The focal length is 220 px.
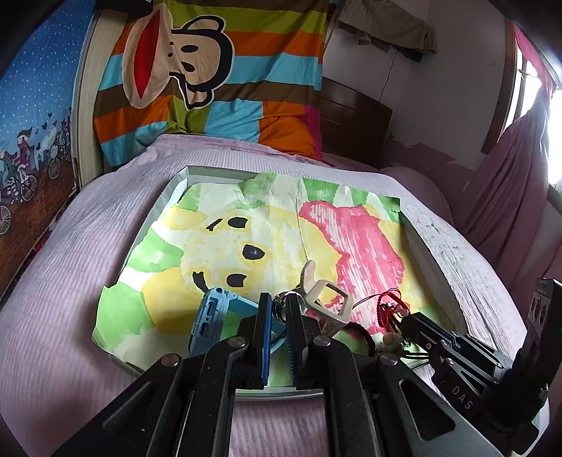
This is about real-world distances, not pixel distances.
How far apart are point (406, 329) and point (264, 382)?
0.147m

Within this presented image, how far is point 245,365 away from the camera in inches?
2.89

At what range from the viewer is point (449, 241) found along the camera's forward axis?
0.344m

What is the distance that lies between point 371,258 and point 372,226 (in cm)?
5.9

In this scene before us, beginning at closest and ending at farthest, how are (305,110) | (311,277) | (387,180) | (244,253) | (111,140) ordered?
(311,277) < (244,253) < (387,180) < (111,140) < (305,110)

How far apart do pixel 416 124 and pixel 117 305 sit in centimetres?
172.4

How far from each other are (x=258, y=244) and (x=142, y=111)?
3.387 ft

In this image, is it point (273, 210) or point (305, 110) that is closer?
point (273, 210)

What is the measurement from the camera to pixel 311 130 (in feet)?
3.748

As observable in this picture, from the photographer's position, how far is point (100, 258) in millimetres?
138

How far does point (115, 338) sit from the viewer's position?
9.6 centimetres

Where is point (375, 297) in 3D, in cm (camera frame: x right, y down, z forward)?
(10.8, 5.8, 21.7)

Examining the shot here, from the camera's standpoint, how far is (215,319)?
121 millimetres

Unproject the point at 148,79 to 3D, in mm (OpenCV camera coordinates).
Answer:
(-638, -816, 687)

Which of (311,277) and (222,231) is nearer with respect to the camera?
(311,277)

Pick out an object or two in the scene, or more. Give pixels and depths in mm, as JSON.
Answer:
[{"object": "watch", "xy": [214, 323], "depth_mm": 119}, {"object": "tray", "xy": [432, 260], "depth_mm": 254}, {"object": "painted paper", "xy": [245, 228], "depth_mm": 241}, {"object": "striped quilt", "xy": [218, 63], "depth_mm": 870}]

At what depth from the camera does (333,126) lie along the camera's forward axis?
4.335 ft

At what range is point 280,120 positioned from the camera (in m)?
1.016
